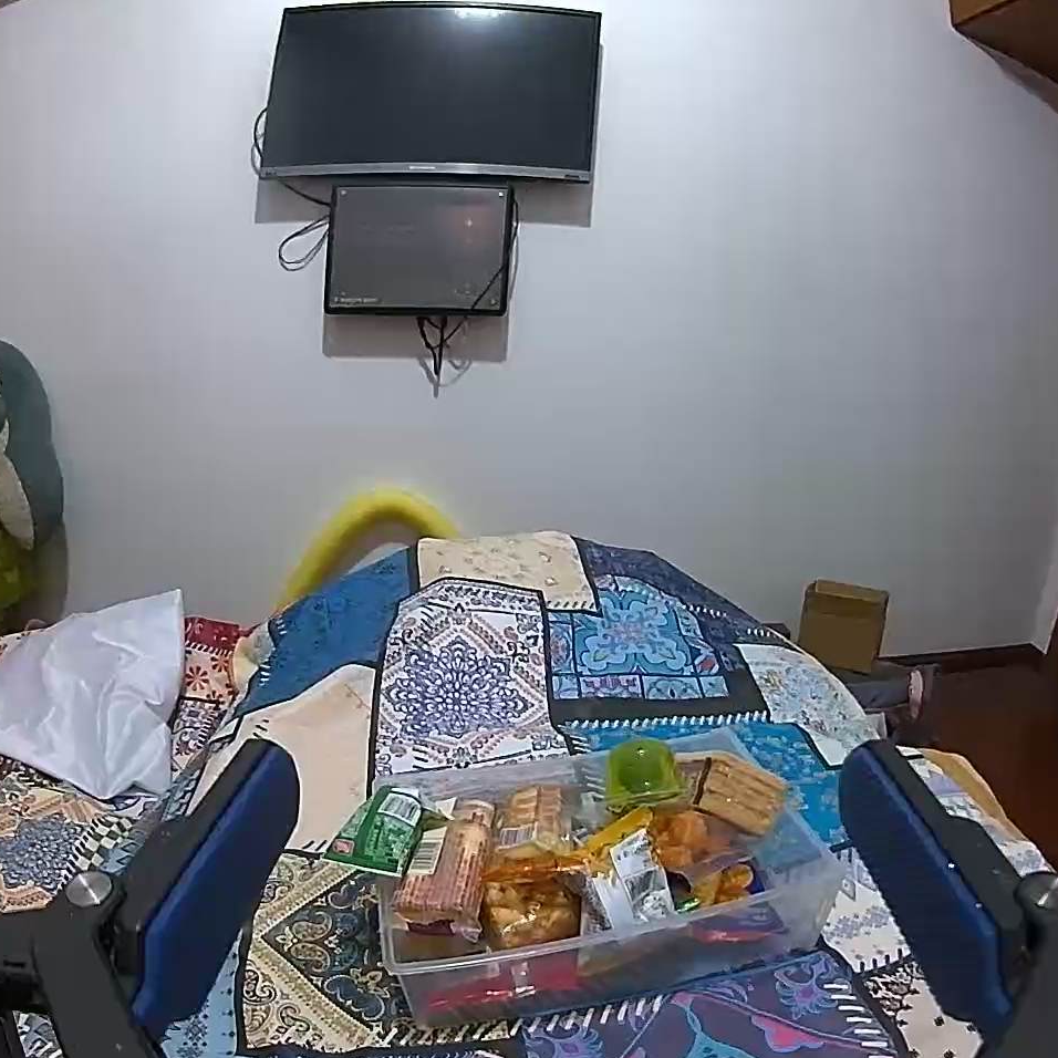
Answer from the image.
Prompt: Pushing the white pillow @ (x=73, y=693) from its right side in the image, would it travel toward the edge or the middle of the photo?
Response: The edge

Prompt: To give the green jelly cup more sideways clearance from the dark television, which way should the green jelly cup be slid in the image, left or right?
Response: Right

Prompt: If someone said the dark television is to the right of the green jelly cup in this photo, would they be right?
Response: No

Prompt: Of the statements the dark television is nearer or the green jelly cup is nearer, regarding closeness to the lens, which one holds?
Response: The green jelly cup is nearer

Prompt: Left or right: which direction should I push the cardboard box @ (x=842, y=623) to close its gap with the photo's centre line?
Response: Left

